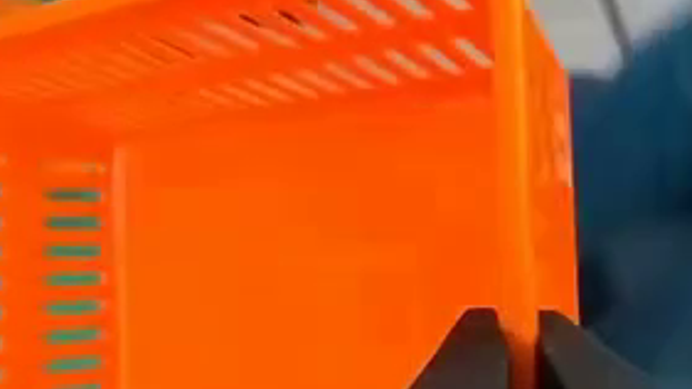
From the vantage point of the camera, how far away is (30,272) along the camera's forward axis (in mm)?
189

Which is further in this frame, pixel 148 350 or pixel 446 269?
pixel 148 350

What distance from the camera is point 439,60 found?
14.6 cm

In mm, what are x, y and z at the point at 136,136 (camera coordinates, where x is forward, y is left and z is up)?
(200, 50, 14)

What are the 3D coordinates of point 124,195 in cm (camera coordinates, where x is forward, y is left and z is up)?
(20.3, 5.3, 0.0)

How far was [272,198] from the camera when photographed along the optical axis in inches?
7.09

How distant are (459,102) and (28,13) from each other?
0.268ft

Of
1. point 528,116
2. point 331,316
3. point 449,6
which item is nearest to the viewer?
point 528,116

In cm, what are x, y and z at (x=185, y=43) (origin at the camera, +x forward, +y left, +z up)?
(15.2, 2.9, 2.8)

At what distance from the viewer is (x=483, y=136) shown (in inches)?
6.13

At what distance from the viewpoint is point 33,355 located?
18.7cm

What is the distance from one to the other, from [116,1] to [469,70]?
0.062 m

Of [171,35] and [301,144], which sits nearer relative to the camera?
[171,35]

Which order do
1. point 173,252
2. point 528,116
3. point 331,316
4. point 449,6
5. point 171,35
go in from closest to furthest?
1. point 528,116
2. point 449,6
3. point 171,35
4. point 331,316
5. point 173,252

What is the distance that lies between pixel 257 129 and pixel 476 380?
116 millimetres

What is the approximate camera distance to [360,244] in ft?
0.549

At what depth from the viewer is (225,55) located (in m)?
0.154

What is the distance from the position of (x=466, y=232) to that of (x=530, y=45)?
5.5cm

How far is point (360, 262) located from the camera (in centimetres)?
16.7

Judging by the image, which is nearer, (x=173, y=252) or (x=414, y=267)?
(x=414, y=267)

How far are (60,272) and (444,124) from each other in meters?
0.098

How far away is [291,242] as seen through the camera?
17.6 centimetres
